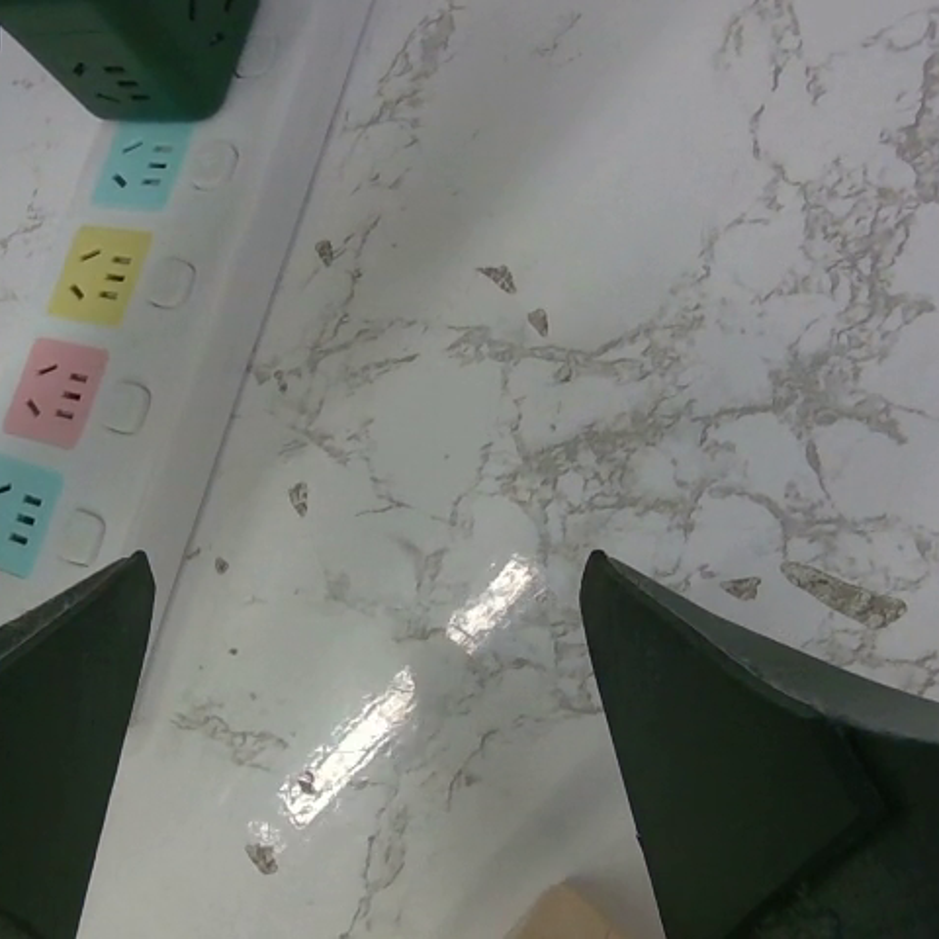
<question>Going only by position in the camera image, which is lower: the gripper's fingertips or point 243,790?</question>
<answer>In the camera image, point 243,790 appears lower than the gripper's fingertips.</answer>
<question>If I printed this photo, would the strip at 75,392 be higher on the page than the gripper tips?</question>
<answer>Yes.</answer>
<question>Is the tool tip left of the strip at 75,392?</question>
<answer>No.</answer>
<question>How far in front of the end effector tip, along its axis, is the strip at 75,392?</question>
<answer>About 9.7 cm, forward only.</answer>
